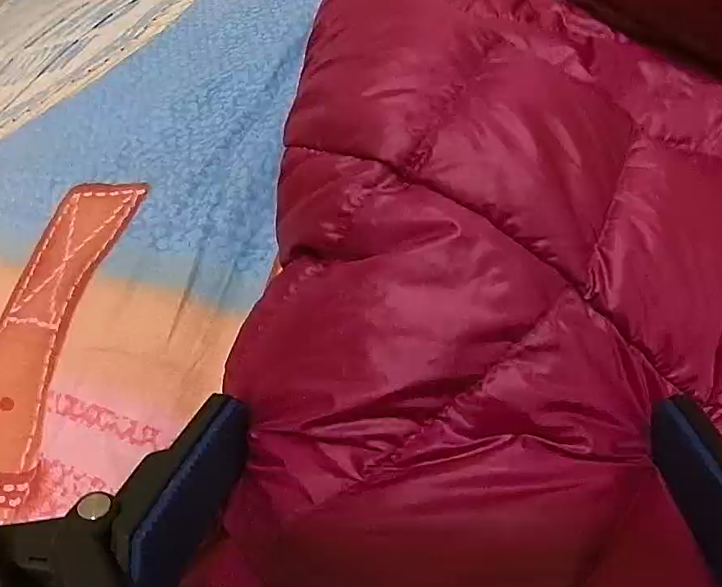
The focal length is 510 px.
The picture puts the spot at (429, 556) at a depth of 3.2 inches.
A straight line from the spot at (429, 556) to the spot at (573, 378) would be 1.7 inches long.
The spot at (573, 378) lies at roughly 3.6 inches from the camera.
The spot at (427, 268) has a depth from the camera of 3.8 inches.
